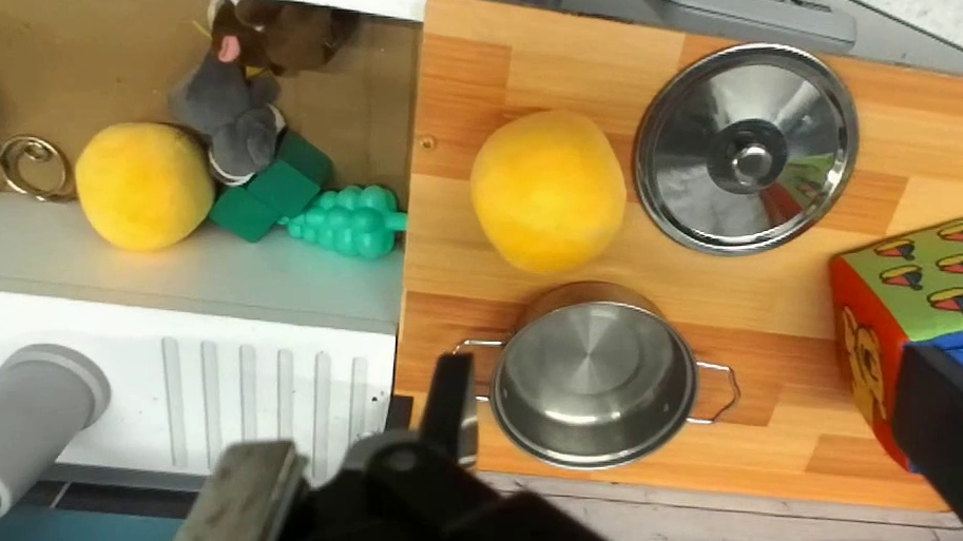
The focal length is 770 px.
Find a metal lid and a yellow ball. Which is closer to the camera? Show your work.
Metal lid: pixel (748, 150), depth ≈ 32.9 cm
Yellow ball: pixel (145, 186), depth ≈ 38.7 cm
Compare the depths: 32.9 < 38.7
Closer: metal lid
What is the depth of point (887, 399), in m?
0.326
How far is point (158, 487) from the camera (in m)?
0.423
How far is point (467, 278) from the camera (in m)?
0.371
